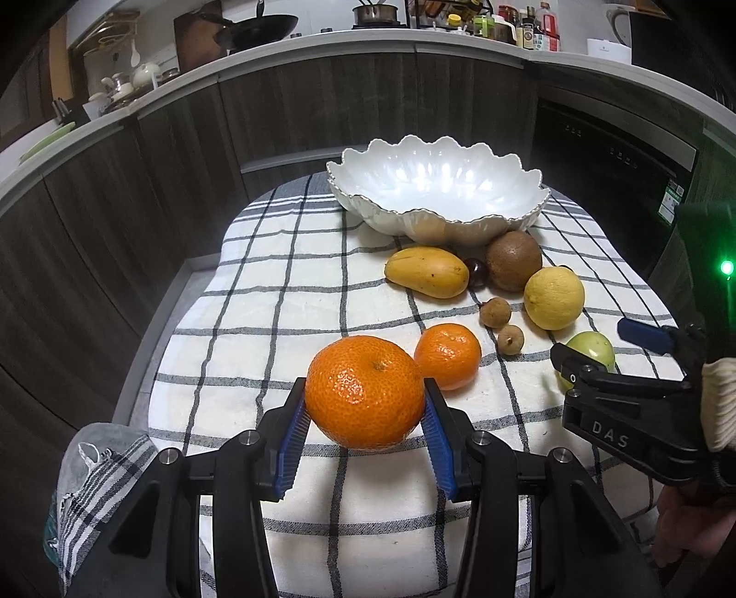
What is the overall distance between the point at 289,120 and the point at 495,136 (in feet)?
2.154

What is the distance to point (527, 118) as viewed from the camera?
64.7 cm

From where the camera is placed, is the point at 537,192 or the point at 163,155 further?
the point at 163,155

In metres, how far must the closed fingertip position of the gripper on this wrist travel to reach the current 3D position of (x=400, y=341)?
0.093

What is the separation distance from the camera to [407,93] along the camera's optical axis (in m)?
0.639

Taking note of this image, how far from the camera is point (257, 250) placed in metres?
0.320

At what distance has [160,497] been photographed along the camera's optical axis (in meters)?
0.044

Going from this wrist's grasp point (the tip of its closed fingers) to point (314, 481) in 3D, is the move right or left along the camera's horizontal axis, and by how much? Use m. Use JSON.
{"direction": "left", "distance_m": 0.030}

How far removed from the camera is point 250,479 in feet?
0.188

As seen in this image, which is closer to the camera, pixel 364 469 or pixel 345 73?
pixel 364 469

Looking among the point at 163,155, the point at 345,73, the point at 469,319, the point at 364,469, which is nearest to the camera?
the point at 364,469

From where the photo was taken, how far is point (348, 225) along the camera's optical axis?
34.2cm

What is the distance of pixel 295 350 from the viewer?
0.218 metres

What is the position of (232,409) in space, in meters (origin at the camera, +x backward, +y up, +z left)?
(-0.183, -0.071, 0.097)

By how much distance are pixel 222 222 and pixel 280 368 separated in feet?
3.094

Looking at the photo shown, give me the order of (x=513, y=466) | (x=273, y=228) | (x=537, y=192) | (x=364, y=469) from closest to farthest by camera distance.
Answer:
(x=513, y=466), (x=364, y=469), (x=537, y=192), (x=273, y=228)

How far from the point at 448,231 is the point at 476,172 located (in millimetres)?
224

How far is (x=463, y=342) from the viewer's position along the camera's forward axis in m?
0.171

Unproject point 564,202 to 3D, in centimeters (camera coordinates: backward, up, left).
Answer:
(-38.0, 19.3, -35.1)

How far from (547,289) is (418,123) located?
0.766m

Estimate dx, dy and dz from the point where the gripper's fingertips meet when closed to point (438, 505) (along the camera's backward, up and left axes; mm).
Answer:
(-1, -77, -43)

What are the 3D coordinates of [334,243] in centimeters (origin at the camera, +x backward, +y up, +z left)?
(-31.7, 7.9, 3.5)

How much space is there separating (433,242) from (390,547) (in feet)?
0.834

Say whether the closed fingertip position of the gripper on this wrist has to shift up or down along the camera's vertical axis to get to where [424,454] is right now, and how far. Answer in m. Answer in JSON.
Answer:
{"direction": "down", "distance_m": 0.052}

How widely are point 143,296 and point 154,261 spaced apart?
0.144 meters

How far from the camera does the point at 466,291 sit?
0.252m

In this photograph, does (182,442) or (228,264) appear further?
(228,264)
